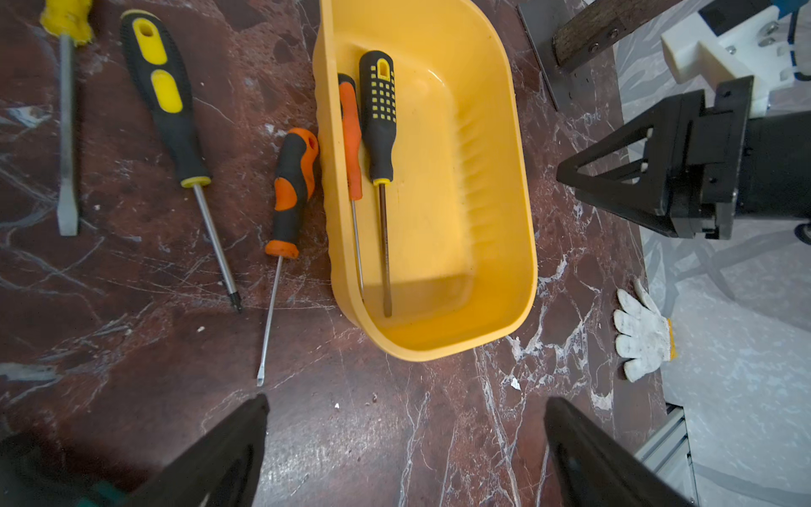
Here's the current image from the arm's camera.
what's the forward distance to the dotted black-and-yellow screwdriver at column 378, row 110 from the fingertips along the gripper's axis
17.0 centimeters

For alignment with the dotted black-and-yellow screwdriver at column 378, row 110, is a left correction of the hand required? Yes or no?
yes

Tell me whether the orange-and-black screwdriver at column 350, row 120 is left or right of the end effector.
left

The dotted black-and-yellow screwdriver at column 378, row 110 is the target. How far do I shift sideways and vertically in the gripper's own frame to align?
1.8 centimeters left; 8.1 centimeters up

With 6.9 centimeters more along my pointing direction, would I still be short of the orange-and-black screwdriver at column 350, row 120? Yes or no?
yes

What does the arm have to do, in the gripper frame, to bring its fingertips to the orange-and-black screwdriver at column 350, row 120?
3.7 centimeters left; 7.5 centimeters up; 15.7 centimeters forward

